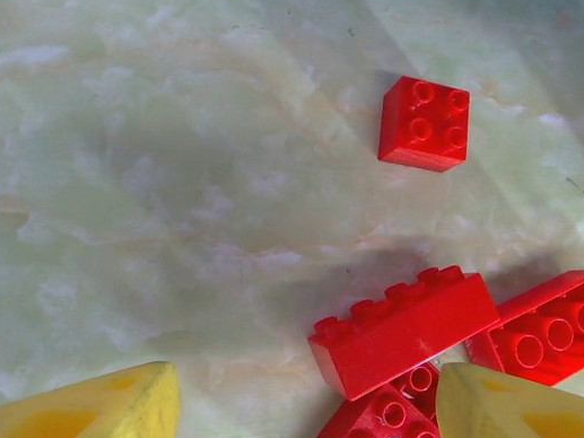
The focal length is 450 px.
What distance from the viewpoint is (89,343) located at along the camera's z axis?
0.528 feet

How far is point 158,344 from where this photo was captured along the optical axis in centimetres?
16.5

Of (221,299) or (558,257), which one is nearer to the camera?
(221,299)

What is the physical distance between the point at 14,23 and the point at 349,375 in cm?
18.1

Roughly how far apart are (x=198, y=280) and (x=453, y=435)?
0.364 feet

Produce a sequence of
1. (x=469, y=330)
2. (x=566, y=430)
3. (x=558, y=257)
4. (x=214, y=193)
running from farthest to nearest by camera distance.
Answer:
(x=558, y=257) → (x=214, y=193) → (x=469, y=330) → (x=566, y=430)

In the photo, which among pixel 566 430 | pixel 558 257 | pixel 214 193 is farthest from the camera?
pixel 558 257

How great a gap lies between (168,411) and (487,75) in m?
0.202

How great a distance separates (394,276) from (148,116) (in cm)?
12.0

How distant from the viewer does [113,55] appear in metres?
0.177

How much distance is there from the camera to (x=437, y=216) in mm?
195

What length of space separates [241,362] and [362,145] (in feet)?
0.338

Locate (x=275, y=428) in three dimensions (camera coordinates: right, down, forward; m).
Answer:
(-0.006, 0.080, 0.169)

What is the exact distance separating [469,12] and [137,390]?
221 millimetres

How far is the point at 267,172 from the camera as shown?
183 mm

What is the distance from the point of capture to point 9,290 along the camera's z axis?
0.519 feet

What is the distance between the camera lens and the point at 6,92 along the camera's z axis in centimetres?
16.8

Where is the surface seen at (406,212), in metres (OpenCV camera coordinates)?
(0.050, -0.003, 0.192)

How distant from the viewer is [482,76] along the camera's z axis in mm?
211

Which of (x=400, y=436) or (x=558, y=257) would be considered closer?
(x=400, y=436)

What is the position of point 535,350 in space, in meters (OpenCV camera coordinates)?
(0.096, 0.052, 0.171)

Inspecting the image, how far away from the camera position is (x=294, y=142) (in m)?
0.187

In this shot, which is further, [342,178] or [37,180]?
[342,178]
